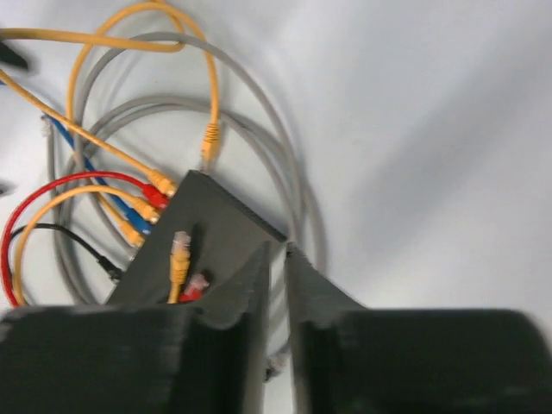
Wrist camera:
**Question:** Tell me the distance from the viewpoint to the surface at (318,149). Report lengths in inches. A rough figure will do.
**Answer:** 11 in

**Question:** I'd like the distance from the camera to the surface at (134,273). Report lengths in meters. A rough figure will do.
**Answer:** 0.32 m

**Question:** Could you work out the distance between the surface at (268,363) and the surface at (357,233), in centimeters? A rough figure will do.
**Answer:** 14 cm

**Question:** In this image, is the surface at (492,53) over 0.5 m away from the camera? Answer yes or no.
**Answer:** no

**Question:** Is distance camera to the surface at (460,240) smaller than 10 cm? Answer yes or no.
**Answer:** no

